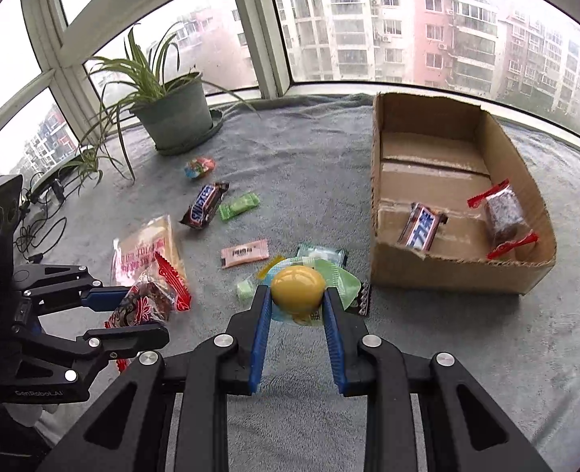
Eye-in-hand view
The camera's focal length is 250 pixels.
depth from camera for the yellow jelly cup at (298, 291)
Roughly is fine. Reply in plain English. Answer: Somewhere near 4 inches.
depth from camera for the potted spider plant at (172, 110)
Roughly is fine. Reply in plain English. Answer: Somewhere near 13 inches.
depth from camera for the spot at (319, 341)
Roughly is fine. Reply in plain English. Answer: Somewhere near 7 inches.
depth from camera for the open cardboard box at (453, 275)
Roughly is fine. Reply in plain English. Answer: Somewhere near 6 inches.
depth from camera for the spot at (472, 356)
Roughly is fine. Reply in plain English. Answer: Somewhere near 6 inches.
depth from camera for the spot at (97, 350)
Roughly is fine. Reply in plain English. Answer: Somewhere near 4 inches.
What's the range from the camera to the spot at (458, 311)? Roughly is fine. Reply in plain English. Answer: I'd estimate 7 inches.
